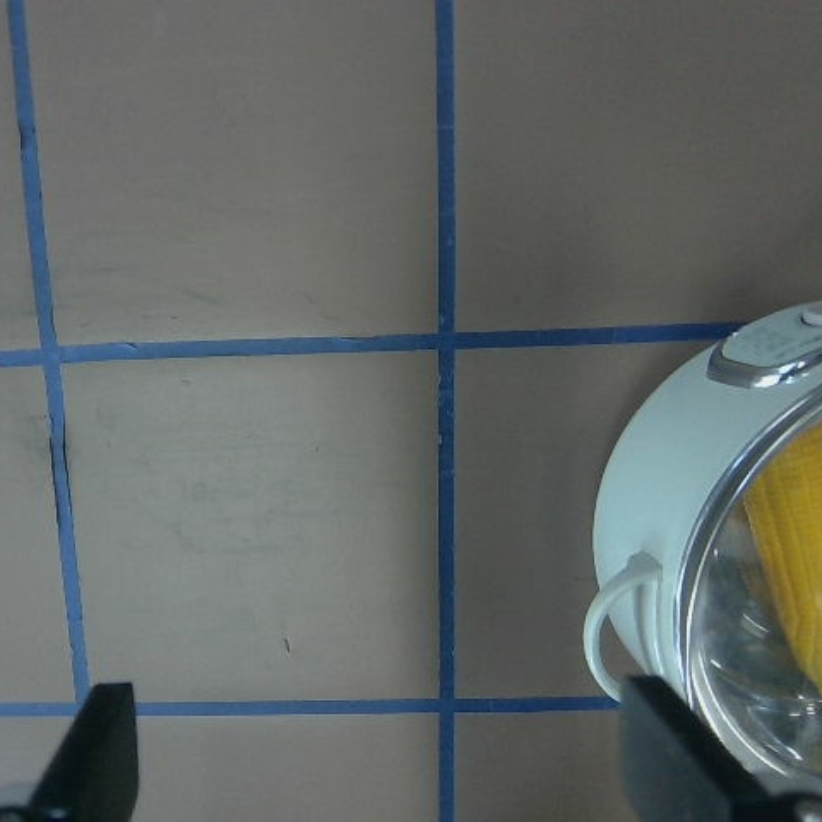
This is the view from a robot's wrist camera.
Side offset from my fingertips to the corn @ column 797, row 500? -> right: 22.8 centimetres
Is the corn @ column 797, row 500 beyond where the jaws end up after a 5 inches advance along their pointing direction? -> yes
